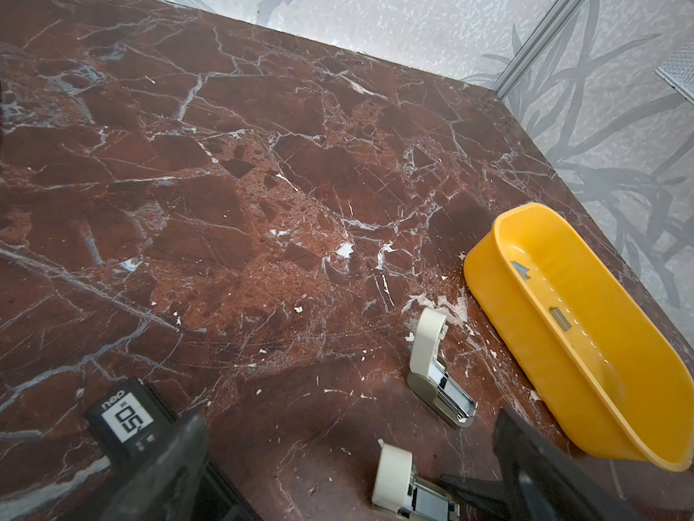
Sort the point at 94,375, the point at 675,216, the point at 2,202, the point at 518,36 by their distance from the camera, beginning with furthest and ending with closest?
the point at 518,36
the point at 675,216
the point at 2,202
the point at 94,375

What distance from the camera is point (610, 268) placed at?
0.495m

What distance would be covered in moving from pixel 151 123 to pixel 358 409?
0.988 feet

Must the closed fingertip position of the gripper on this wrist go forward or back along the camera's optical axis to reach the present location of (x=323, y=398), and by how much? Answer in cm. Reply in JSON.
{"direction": "forward", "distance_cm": 12.2}

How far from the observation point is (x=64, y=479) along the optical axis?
15.1cm

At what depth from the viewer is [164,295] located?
8.23 inches

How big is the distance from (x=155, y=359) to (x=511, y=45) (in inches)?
34.45

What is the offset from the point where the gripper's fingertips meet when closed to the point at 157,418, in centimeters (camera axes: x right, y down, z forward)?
(-9.4, 2.3, 5.1)

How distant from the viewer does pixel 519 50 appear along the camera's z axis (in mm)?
690

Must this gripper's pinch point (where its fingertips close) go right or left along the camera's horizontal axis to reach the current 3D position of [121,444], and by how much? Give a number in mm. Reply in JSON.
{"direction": "left", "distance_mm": 105}

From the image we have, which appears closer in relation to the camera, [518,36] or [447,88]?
[447,88]

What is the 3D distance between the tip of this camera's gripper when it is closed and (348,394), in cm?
13.8

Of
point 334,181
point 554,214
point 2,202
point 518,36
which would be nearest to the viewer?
point 2,202

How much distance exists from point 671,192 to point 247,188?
72.9 cm

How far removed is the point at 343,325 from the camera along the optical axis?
0.824ft

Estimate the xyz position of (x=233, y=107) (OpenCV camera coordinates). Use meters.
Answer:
(-0.128, -0.161, 0.329)

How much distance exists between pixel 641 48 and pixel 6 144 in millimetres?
912

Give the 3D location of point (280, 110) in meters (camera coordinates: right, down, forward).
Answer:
(-0.081, -0.171, 0.357)

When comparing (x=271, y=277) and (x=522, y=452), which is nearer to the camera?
(x=522, y=452)

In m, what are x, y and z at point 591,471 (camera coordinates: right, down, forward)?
(0.232, 0.187, 0.276)

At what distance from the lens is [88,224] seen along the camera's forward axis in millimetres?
212

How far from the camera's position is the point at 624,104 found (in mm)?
567

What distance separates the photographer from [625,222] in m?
0.583

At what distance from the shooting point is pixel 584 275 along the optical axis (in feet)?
1.173

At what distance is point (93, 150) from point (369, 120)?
1.055 feet

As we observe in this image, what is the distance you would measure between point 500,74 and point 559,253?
56.9 centimetres

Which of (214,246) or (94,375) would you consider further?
(214,246)
